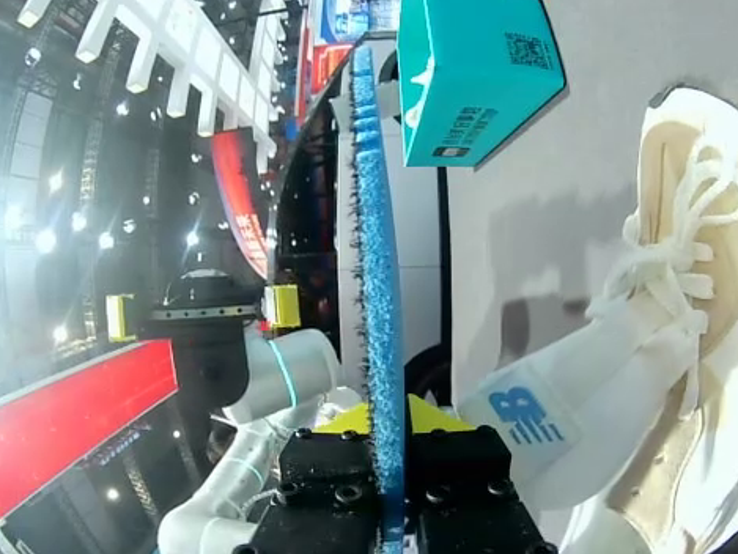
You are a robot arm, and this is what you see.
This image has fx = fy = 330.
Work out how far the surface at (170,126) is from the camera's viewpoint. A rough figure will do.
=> It's 477 cm away.
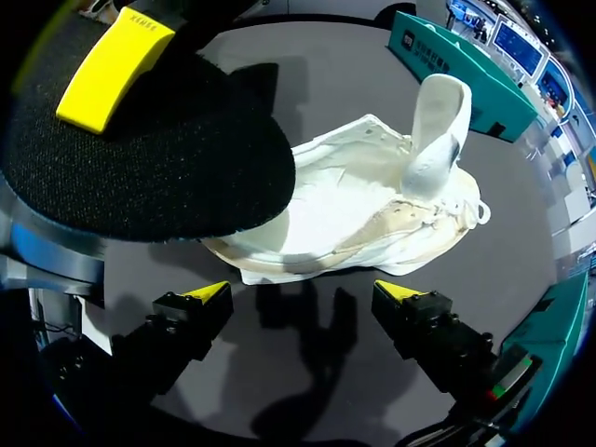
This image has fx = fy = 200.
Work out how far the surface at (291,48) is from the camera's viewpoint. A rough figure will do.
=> It's 37 cm away.
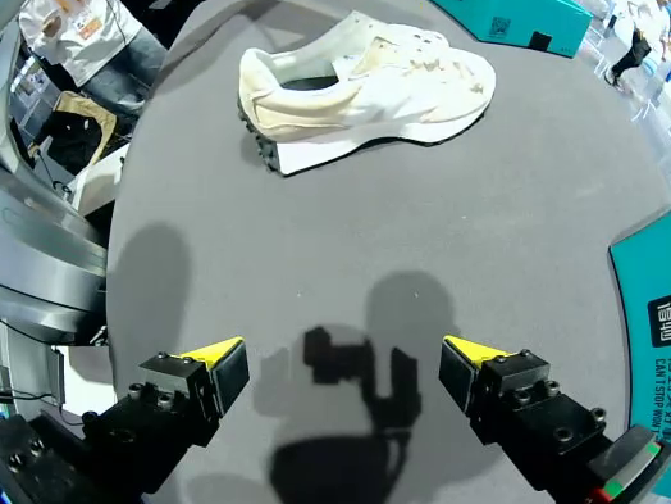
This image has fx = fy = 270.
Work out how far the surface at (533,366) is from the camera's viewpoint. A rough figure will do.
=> It's 6 cm away.
